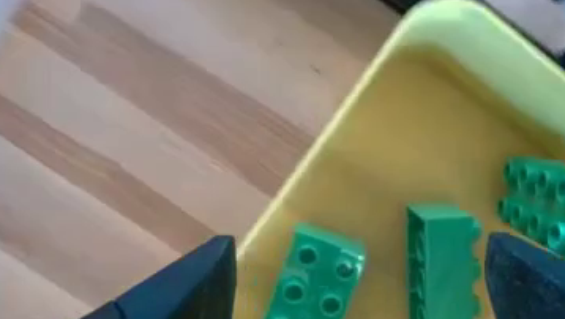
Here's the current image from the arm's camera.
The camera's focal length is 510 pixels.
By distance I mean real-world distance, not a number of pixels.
| distance from the point at <531, 119> to the point at <278, 11> | 116mm |
| distance from the point at <81, 223> to the point at <286, 256> | 93mm |
| the point at <278, 11> z distance from camera | 223mm |
| viewer distance to the point at <127, 95> | 228mm |
| the point at <411, 48> distance from viewpoint | 213mm |
| spatial distance the point at <127, 95> to the point at <303, 201> | 90mm |
| lens-to-point at <286, 256> distance | 232mm |
